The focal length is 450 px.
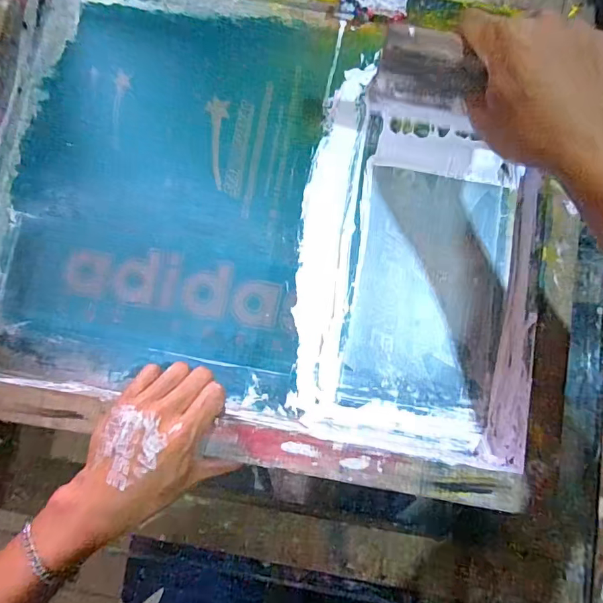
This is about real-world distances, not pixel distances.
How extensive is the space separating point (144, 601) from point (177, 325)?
26.6cm

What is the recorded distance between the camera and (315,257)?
1.371ft

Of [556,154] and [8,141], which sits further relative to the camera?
[8,141]

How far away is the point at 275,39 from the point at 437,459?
41.6cm

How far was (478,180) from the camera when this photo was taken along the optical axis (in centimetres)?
42.1

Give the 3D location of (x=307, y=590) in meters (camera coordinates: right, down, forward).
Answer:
(0.006, 0.274, 0.443)

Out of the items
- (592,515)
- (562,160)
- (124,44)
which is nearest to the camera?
(562,160)

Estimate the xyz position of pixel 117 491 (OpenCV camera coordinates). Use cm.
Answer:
(-12.9, 13.3, 32.5)

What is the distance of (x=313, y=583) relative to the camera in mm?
445

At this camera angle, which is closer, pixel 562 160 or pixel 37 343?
pixel 562 160

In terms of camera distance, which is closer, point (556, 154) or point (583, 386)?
point (556, 154)

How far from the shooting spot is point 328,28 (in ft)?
1.429

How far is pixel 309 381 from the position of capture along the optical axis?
409mm

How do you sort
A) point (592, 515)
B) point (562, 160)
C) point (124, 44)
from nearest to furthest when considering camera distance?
point (562, 160), point (592, 515), point (124, 44)

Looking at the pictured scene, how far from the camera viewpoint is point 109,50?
442mm

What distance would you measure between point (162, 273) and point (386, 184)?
23.0 centimetres

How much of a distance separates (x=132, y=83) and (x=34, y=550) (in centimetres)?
40.8

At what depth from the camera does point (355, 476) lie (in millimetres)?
364

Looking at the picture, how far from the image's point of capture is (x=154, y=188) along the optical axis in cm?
43.9

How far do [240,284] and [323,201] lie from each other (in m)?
0.110

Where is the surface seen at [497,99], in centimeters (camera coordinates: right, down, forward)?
(12.5, -12.8, 27.8)

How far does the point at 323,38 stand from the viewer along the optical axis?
43.5 centimetres

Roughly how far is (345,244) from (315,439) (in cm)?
17.5
